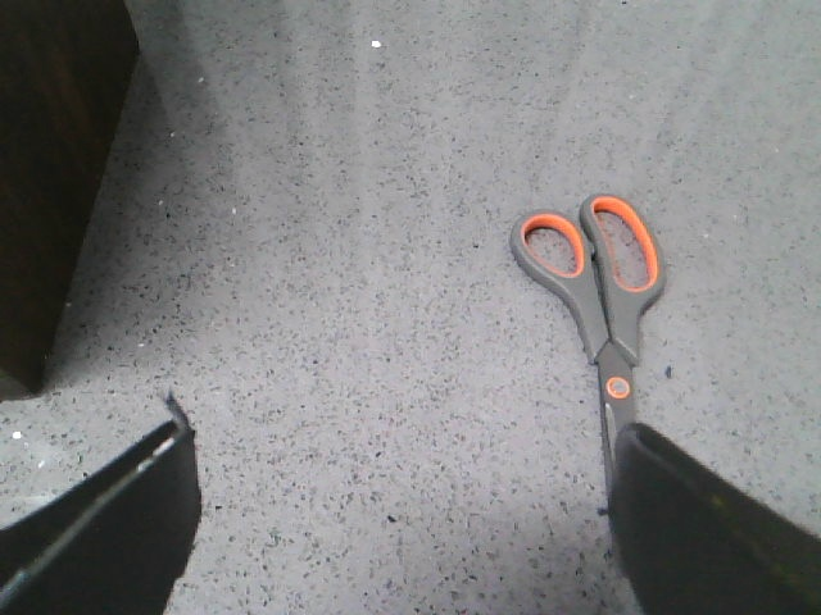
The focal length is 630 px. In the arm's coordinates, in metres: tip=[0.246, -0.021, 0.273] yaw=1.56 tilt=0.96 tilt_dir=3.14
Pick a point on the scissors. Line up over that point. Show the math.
Scissors: at (608, 306)
Going straight down, the gripper lands at: (425, 603)
Gap right in the picture ≈ 0.098 m
Gap up in the picture ≈ 0.131 m
Picture right, in the arm's axes = (cos(yaw), sin(yaw)) = (cos(1.56), sin(1.56)) = (0.011, 1.000)
Picture up, in the arm's axes = (-sin(yaw), cos(yaw)) = (-1.000, 0.011)
Move = gap right × picture right + gap up × picture up = 0.098 × (0.011, 1.000) + 0.131 × (-1.000, 0.011) = (-0.130, 0.099) m
Goal = tip + move = (0.246, -0.021) + (-0.130, 0.099) = (0.116, 0.078) m
Length of the move = √((-0.130)² + 0.099²) = 0.163 m
Lined up already (within 0.02 m)? 0.163 ≥ 0.02, so no
